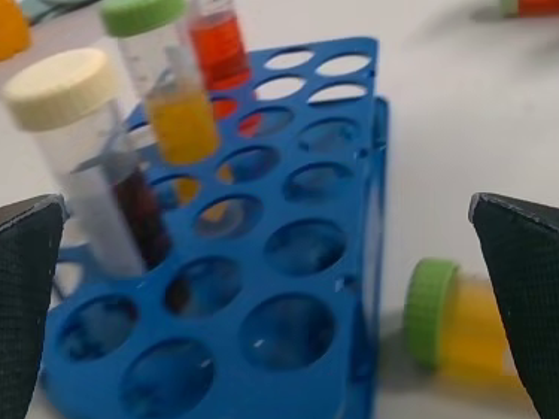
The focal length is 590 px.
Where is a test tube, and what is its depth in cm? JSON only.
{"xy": [58, 100], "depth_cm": 16.4}
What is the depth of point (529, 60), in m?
0.341
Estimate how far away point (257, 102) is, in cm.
29.0
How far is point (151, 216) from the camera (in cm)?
19.7
